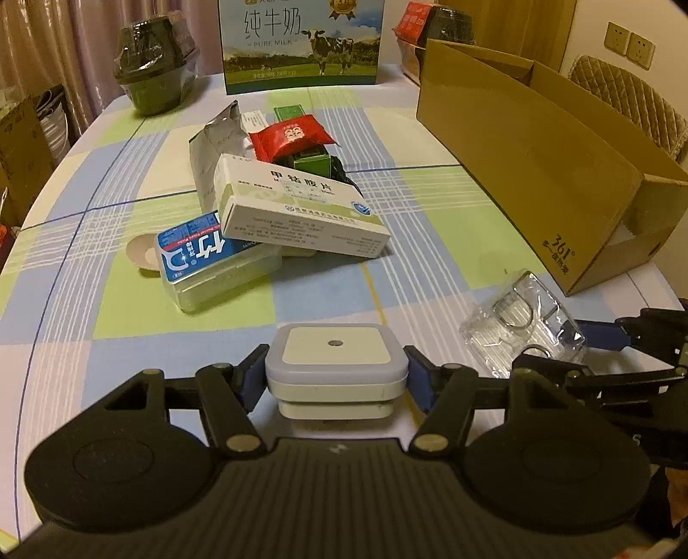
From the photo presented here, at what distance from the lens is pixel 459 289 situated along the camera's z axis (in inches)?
9.51

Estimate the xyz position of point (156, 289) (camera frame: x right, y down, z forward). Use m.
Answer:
(-0.144, 0.008, 0.224)

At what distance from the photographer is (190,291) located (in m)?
0.196

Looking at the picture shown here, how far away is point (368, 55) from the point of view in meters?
0.471

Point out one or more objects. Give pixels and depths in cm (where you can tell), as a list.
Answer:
- wrapped dark pot (155,73): 35.8 cm
- white square plug-in night light (336,366): 11.9 cm
- blue-labelled clear box (211,258)
- silver bag (211,151): 26.4 cm
- small beige dish (142,254): 23.9 cm
- green carton (312,161): 24.9 cm

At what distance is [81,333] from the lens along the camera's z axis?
192 mm

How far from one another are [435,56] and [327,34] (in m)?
0.208

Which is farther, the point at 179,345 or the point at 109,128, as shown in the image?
the point at 109,128

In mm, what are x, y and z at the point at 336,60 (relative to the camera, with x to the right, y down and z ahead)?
(-10, -374, 468)

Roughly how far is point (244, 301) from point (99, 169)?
32.7 cm

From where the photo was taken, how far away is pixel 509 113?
251 millimetres

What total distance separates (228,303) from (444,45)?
0.372 metres

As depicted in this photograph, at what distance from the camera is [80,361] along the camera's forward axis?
17.7cm

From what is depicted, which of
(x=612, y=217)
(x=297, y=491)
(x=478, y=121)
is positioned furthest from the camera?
(x=478, y=121)

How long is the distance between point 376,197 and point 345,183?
0.110 ft

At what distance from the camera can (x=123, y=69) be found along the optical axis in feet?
1.087

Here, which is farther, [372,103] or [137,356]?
[372,103]

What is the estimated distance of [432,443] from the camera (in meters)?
0.061
